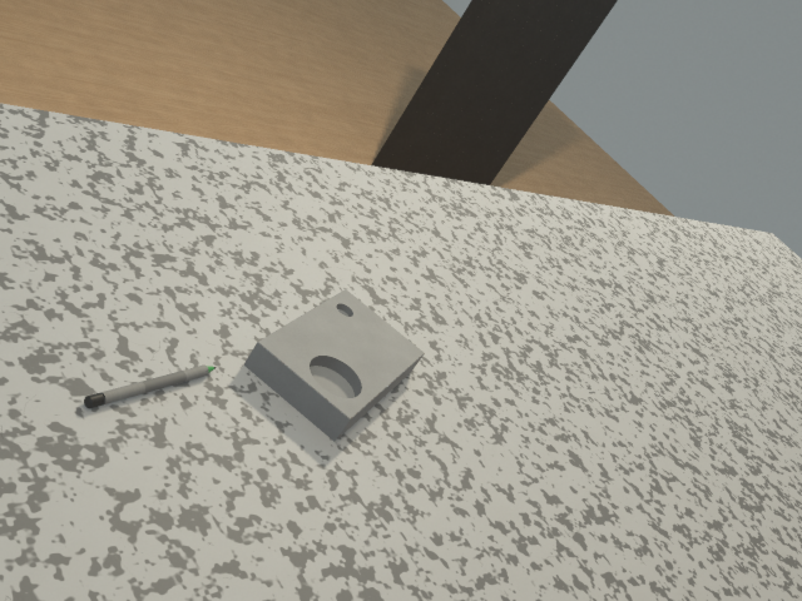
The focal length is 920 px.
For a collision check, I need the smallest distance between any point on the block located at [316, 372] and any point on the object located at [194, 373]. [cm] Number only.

2.6

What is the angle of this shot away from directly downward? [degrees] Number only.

63

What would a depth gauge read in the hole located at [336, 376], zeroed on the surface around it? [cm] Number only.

1.0

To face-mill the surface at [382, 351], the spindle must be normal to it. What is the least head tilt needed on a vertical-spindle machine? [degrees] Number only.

0

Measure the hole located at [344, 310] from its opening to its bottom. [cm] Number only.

0.6

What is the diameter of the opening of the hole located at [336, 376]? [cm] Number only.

4.0

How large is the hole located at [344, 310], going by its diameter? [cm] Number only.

1.4

